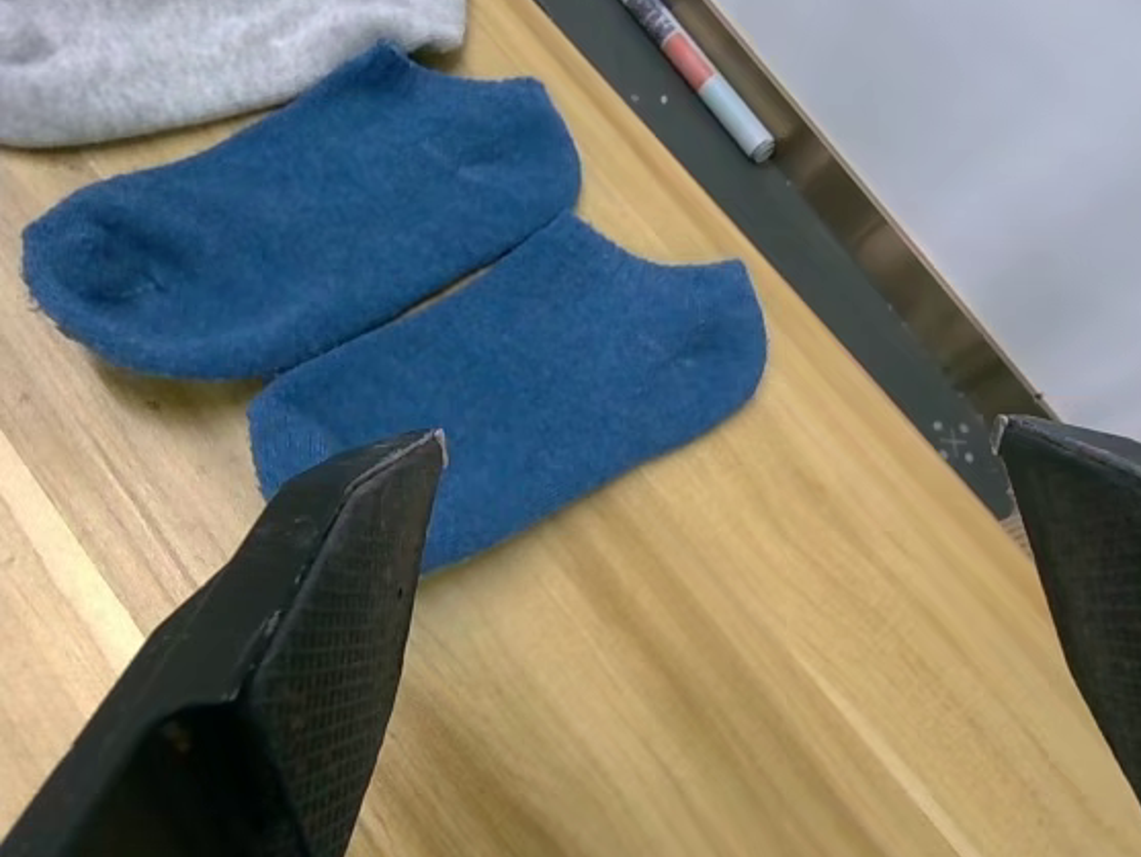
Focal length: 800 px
Would the NumPy slice img[:, img.shape[1] // 2:] include the grey sock at (207,19)? No
If you ran np.flipud on the photo, which side would the blue sock at (238,259) appear on, left or right? Left
